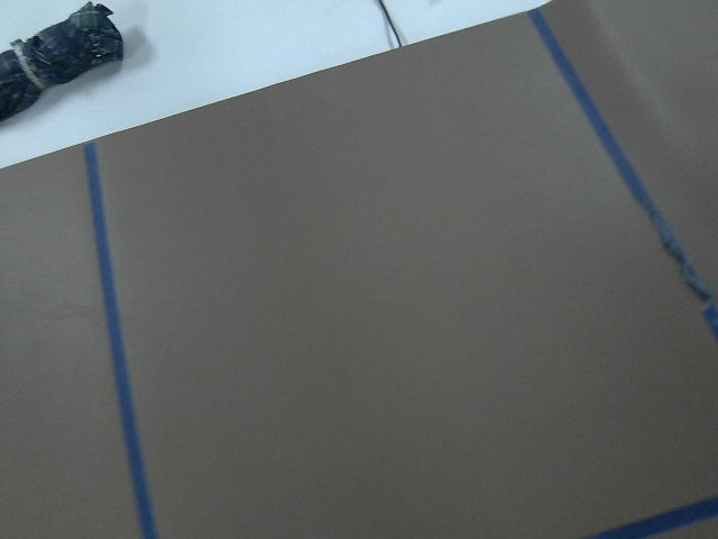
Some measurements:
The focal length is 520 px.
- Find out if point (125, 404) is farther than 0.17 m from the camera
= Yes
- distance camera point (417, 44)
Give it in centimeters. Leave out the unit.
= 43.1
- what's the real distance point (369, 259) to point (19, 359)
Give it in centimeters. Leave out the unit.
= 28.3
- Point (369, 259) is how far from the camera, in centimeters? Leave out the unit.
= 38.2
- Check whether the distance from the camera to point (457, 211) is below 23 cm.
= No
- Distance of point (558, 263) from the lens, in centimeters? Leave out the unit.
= 35.8
